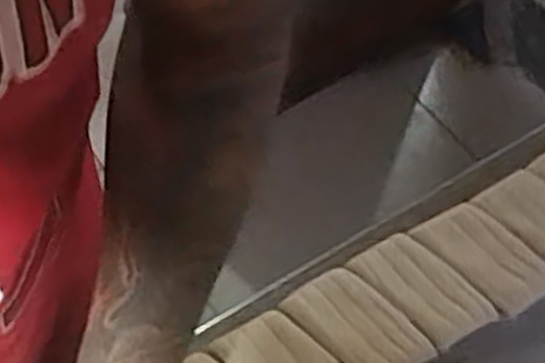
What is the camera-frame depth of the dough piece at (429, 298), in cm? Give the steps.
Edges: (375, 245), (470, 333)
True size across the line of sight ≈ 9.1 cm
Size in the image = √((470 − 375)² + (333 − 245)²) = 129 px
Focal length ≈ 860 px
Depth = focal length × true size / size in the image = 860 × 9.1 / 129 = 60.7 cm
